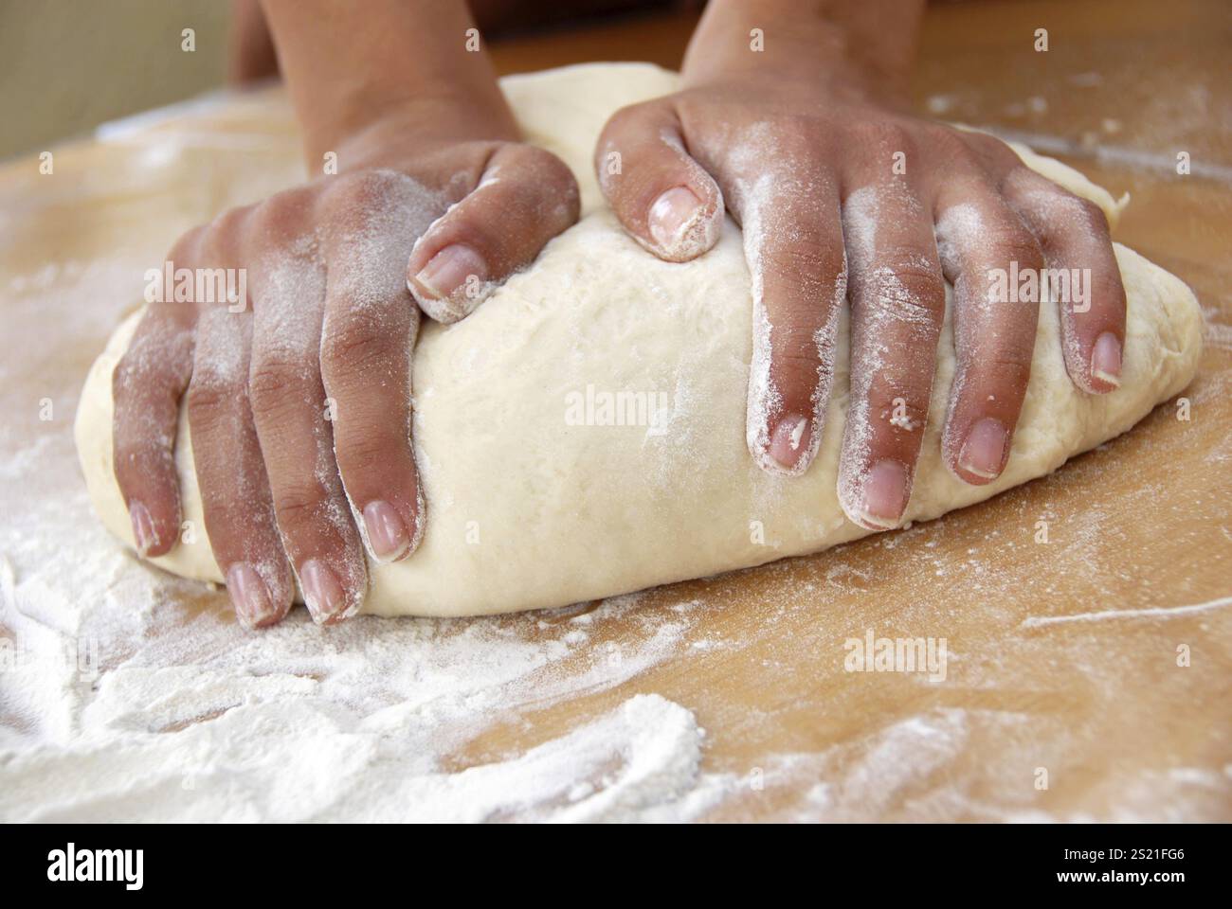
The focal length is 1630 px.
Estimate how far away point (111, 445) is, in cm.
39.9
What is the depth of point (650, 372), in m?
0.361
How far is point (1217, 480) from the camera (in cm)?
36.9
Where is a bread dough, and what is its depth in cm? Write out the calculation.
Location: (670, 357)
Edge pixels: (84, 470), (1196, 340)
Apparent size = sqrt((1196 - 84)**2 + (470 - 340)**2) = 1120 px
Actual size ~ 25.0 cm
Distance = focal length * actual size / apparent size = 1630 * 25.0 / 1120 = 36.4 cm
